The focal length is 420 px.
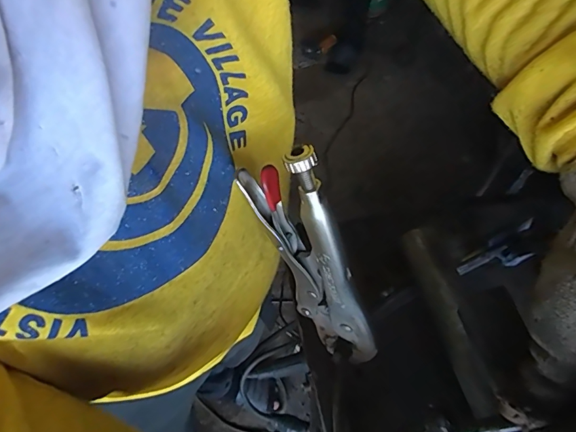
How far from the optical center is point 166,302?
0.225m

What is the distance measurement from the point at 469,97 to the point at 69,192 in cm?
168.4

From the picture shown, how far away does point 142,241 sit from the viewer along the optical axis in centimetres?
20.9

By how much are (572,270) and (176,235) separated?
0.180 meters

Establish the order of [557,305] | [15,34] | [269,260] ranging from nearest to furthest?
[15,34], [557,305], [269,260]

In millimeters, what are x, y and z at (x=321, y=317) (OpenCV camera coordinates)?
(22, 68, 290)

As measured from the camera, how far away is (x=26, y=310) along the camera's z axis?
0.181 m

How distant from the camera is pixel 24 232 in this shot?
0.149 m

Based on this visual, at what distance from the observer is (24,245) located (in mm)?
146

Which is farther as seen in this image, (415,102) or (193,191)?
(415,102)

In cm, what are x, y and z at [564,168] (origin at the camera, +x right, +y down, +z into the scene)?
(12.6, -2.2, 20.3)

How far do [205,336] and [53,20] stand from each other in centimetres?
20.9

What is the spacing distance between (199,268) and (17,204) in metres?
0.101

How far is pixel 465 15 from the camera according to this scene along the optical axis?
0.749 feet

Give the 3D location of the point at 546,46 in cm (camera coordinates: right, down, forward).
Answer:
(11.7, -7.8, 19.6)

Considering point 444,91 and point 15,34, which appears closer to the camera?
point 15,34

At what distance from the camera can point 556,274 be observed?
0.194 metres

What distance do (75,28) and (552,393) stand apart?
23.8 centimetres

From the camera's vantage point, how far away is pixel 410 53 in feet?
5.653

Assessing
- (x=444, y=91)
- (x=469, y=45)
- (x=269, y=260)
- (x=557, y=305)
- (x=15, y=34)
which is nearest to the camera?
(x=15, y=34)

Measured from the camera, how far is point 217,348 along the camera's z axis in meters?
0.299

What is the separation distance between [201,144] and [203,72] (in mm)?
37
